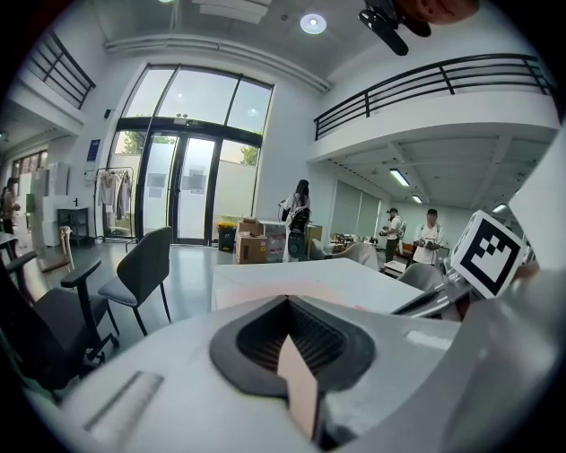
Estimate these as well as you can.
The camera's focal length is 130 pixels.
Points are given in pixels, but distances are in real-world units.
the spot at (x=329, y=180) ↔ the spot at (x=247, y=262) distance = 300.5 centimeters
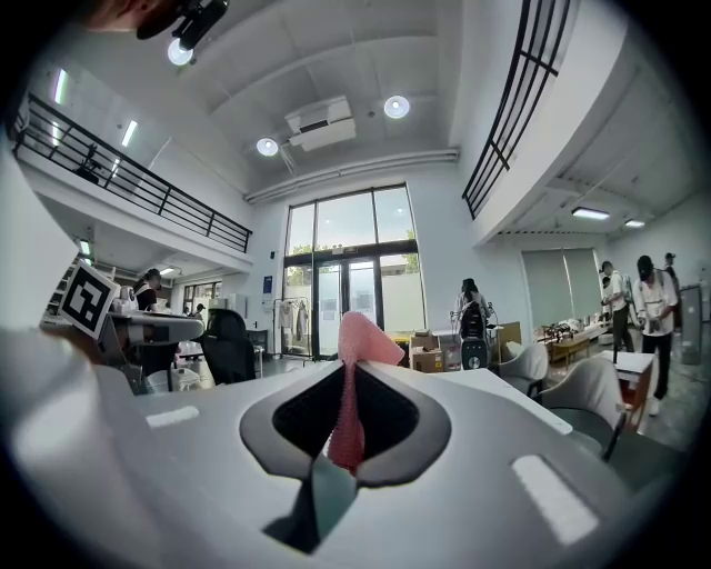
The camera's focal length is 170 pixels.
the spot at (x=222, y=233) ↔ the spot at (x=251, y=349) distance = 436.8 centimeters
